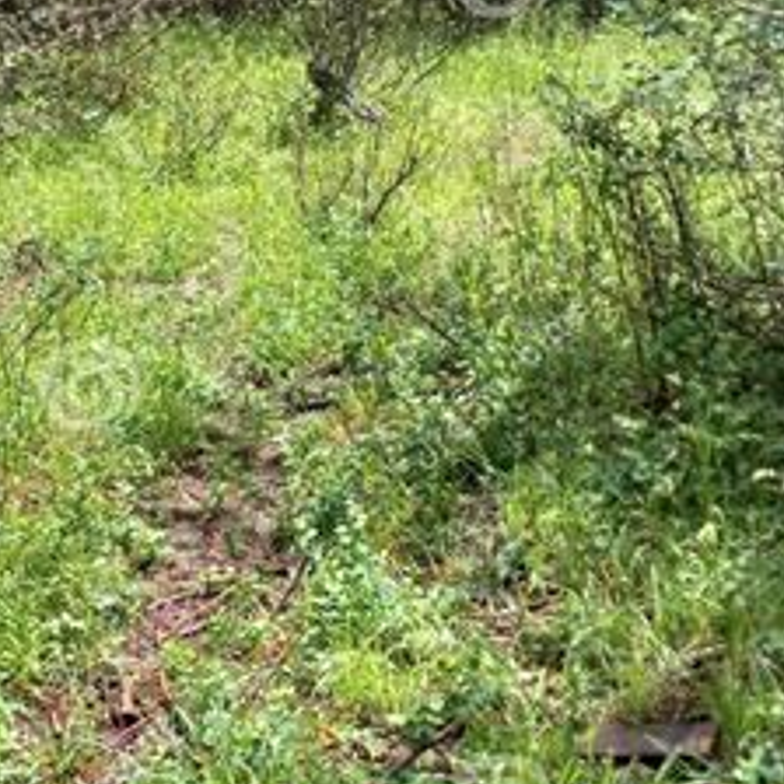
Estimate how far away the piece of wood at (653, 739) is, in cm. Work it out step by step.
Edges: (591, 743), (715, 743)
True size ≈ 21.2 cm
Size in the image = 715 - 591 = 124 px
Focal length ≈ 1260 px
Distance from the camera = focal length · true size / size in the image = 1260 · 21.2 / 124 = 215.4 cm
